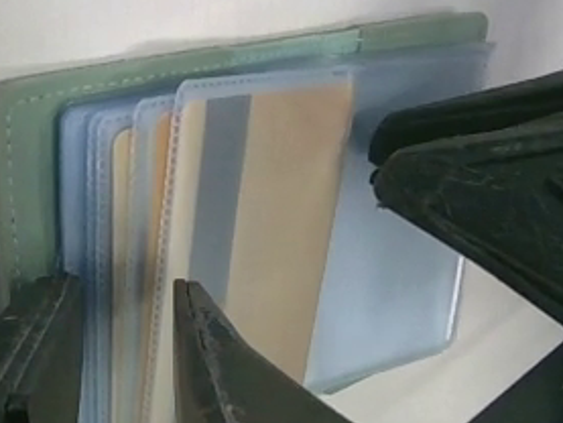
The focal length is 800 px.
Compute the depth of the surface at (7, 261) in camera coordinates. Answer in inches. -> The depth is 5.7 in.
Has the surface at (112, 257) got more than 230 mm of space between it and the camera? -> no
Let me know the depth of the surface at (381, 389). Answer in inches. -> The camera is 11.1 in from the surface at (381, 389).
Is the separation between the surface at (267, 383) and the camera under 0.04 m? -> no
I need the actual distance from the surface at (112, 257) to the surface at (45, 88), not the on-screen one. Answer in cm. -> About 4.0 cm, straight-line.
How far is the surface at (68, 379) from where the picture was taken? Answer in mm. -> Maybe 124 mm.
